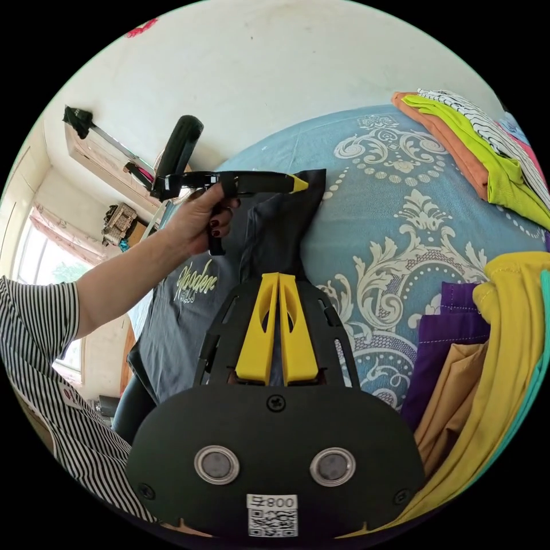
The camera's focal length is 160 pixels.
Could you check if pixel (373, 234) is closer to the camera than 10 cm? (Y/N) N
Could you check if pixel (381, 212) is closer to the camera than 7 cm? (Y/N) N
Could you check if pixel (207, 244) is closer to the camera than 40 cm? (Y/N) Y
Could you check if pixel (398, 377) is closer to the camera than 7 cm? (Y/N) N
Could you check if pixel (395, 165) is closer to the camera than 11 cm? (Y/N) N
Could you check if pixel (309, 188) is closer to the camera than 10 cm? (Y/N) N
